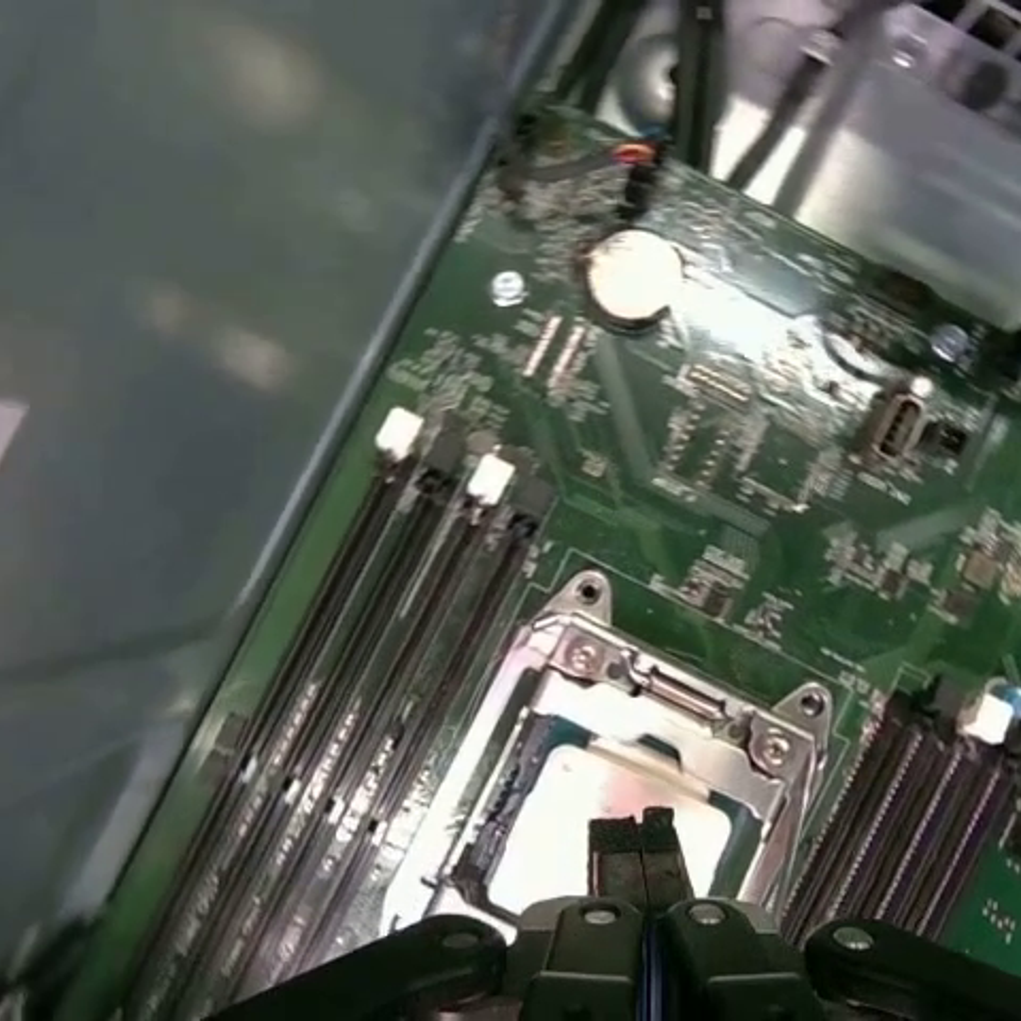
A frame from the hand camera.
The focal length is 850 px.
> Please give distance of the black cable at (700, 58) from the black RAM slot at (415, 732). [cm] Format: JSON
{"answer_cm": 16.8}
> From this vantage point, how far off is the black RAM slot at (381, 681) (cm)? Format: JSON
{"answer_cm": 18.3}
